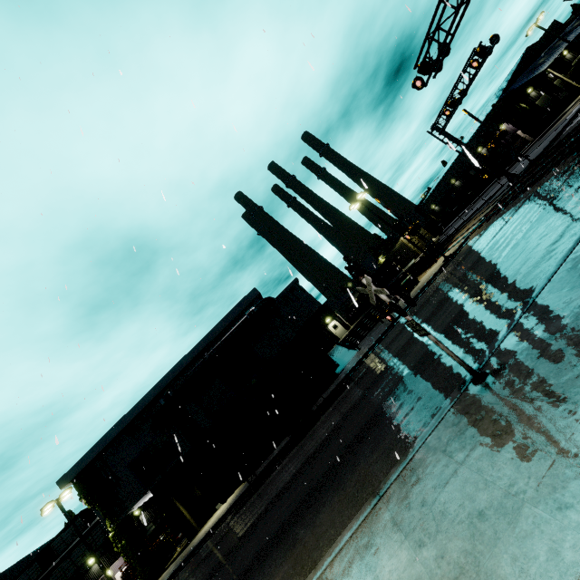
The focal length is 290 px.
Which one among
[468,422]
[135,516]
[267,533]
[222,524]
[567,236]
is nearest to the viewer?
[468,422]

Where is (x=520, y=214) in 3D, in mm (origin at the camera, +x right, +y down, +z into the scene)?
(11613, -3810, 14602)

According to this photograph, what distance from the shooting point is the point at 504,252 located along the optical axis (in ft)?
38.6

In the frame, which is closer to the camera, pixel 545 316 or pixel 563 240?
pixel 545 316

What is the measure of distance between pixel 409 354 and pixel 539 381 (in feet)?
26.7

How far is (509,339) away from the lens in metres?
5.62

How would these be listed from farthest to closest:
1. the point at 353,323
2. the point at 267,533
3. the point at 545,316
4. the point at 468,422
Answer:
the point at 353,323 → the point at 267,533 → the point at 545,316 → the point at 468,422

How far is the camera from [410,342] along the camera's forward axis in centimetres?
1336

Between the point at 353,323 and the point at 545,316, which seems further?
the point at 353,323

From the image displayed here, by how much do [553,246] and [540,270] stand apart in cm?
113

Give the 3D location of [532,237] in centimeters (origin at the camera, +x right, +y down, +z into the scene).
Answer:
(850, -183, 1017)

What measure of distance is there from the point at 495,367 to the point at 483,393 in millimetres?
644

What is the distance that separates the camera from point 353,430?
10453 mm

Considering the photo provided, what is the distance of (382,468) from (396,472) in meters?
1.42

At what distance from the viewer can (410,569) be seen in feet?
11.4

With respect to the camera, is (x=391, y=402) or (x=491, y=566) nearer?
(x=491, y=566)

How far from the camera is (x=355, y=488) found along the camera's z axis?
6.91m

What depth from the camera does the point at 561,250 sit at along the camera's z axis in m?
7.43

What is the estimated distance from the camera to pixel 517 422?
382 centimetres

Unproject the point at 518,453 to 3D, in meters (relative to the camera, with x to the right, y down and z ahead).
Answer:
(2.72, 1.94, 3.45)

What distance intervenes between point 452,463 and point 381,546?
159 cm

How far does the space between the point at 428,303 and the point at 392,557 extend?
1517cm

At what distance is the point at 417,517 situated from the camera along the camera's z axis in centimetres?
403
